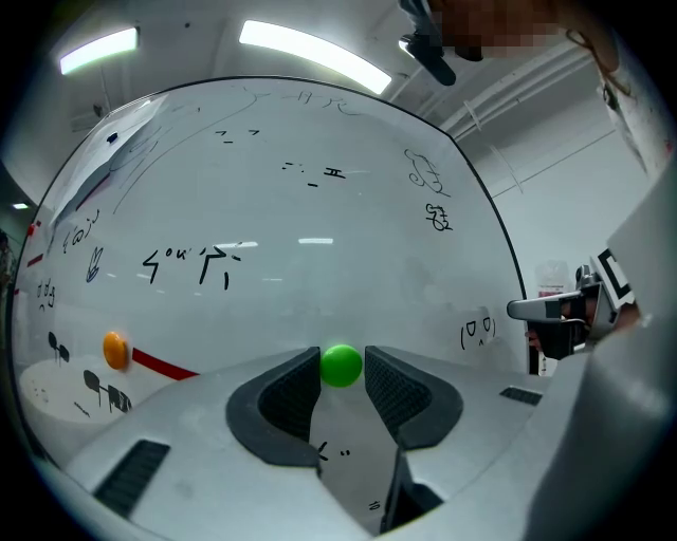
The spot at pixel (x=304, y=237) vs the green magnet at (x=341, y=365): how much deeper into the scene is the first? (Unit: meters) A rough figure will do. Number only.
0.03
The spot at pixel (x=434, y=211) vs the spot at pixel (x=229, y=338): how much deeper into the scene is the first? (Unit: meters) A rough figure will do. Number only.
0.10
The spot at pixel (x=447, y=232) vs the spot at pixel (x=195, y=295): how much deeper into the scene is the first? (Unit: meters) A rough figure will do. Number only.
0.10
The spot at pixel (x=300, y=275) vs the spot at pixel (x=288, y=376): how much deeper into the scene is the first? (Unit: meters) A rough figure will do. Number only.
0.05
distance from the green magnet at (x=341, y=365) to the spot at pixel (x=195, y=295)? (Unit: meters) A rough figure will do. Number only.
0.12
How much distance lies between the spot at pixel (x=300, y=275) and the spot at pixel (x=304, y=237), point to point? (Unit: meters) A rough figure will do. Number only.
0.03
